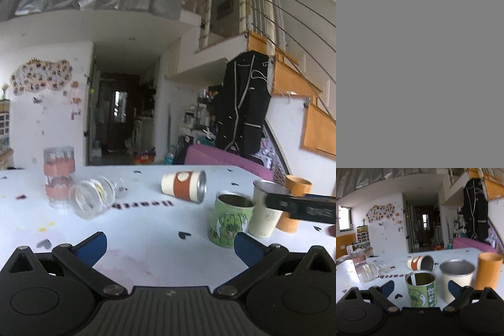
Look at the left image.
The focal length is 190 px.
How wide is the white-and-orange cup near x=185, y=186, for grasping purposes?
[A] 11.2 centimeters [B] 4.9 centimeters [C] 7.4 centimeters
[C]

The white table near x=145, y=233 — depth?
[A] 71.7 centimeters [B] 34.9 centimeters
[B]

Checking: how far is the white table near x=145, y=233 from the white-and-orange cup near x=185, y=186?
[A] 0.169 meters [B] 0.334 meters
[A]

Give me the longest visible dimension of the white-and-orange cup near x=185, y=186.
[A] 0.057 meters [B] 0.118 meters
[B]

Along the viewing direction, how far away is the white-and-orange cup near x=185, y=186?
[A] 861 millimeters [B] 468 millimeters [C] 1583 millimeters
[B]

